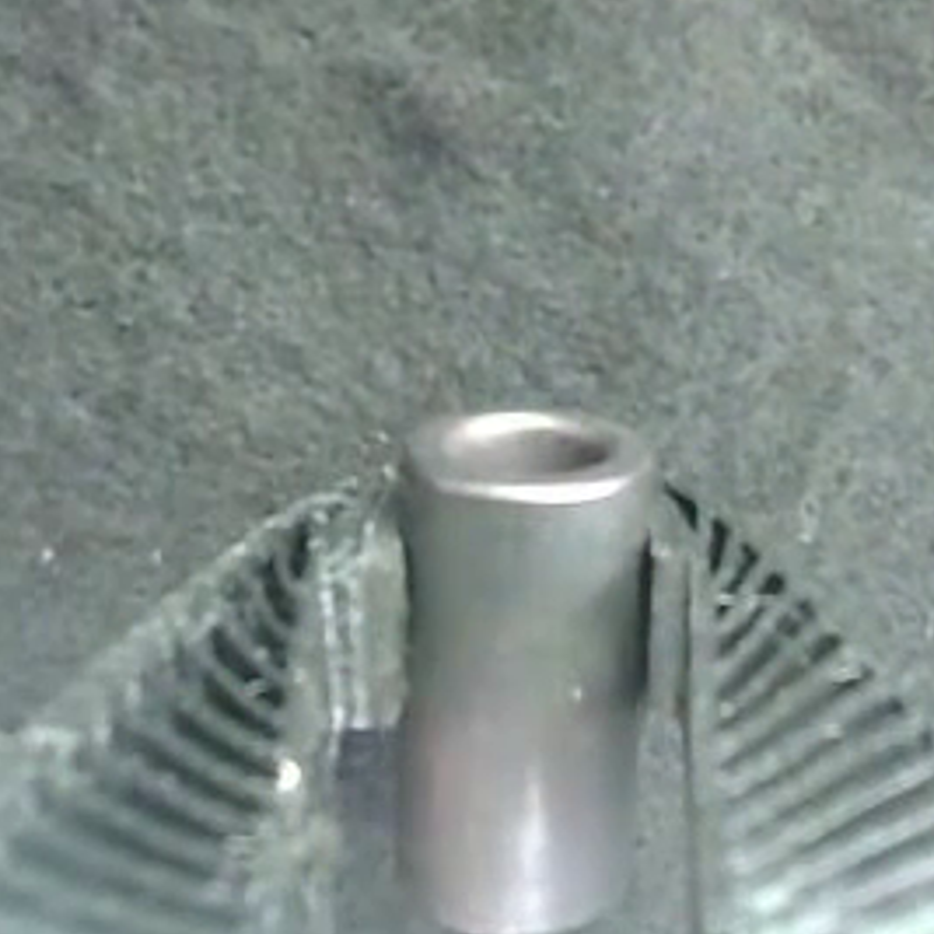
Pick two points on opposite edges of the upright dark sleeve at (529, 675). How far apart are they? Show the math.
Actual span ≈ 1.8 cm
Endpoints: (407, 675), (645, 675)
Apparent span = 645 - 407 = 238 px
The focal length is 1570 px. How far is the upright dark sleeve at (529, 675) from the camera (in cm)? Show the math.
Distance = focal length * actual span / apparent span = 1570 * 1.8 / 238 = 11.9 cm
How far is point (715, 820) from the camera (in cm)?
9.1
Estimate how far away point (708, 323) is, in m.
0.140
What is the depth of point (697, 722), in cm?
9.9
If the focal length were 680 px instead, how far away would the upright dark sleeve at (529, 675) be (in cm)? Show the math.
Distance = focal length * actual span / apparent span = 680 * 1.8 / 238 = 5.1 cm
